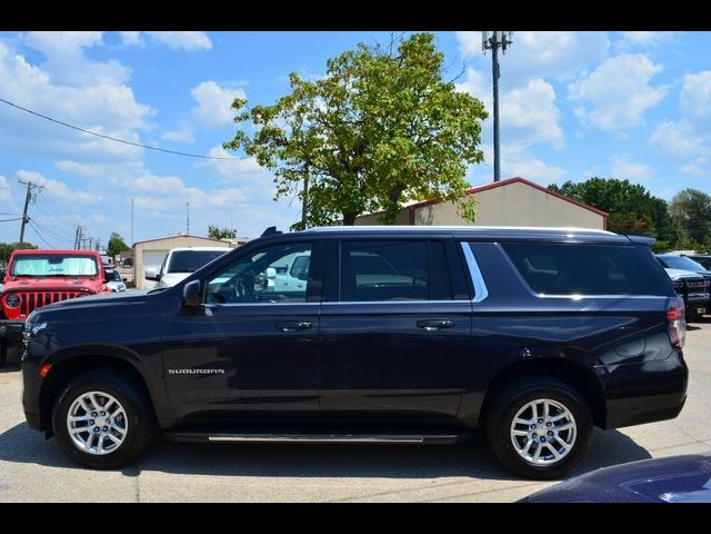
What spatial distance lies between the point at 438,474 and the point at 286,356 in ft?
5.11

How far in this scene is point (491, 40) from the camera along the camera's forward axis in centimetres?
2744

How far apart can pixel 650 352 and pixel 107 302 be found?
4431 millimetres

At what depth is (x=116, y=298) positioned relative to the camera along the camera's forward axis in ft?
16.9

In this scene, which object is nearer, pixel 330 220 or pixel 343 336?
pixel 343 336

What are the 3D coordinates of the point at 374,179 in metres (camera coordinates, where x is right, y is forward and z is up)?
(0.65, 20.61, 2.92)

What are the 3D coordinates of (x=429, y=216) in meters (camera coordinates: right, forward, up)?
(2.86, 23.83, 1.95)

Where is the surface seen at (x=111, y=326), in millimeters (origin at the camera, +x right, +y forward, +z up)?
(-1947, 4922, -475)

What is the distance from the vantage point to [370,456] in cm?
533

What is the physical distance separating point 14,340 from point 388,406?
6.49 metres

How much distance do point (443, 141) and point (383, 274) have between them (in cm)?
1640

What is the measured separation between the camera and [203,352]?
486 centimetres

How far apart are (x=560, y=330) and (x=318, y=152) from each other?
674 inches

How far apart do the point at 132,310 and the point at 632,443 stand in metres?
4.67

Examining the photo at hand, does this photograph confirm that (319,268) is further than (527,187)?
No

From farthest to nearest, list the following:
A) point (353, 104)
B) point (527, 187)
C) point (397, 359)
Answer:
point (527, 187), point (353, 104), point (397, 359)

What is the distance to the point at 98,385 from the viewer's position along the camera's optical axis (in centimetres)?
493

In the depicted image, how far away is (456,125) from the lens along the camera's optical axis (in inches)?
802

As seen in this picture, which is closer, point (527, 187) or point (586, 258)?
point (586, 258)

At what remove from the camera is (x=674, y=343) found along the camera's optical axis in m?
4.99

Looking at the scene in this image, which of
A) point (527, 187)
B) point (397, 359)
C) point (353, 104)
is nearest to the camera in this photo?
point (397, 359)

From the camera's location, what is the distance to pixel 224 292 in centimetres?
504

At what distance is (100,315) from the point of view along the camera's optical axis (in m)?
4.96
